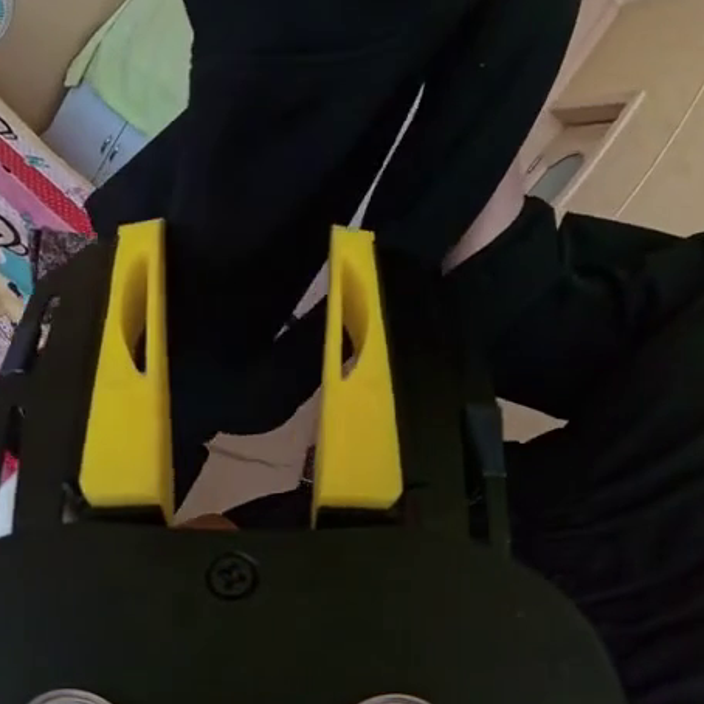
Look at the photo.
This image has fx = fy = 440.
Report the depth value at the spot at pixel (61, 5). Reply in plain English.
51.3 inches or so.
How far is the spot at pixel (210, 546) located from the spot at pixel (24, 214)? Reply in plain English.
Just about 48.7 inches.
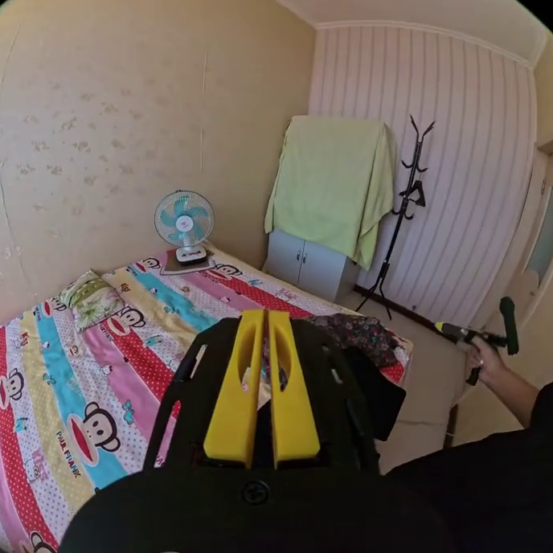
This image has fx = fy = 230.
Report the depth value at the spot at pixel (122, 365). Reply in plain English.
29.0 inches or so.
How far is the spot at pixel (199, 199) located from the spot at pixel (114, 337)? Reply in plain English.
Just about 37.2 inches.
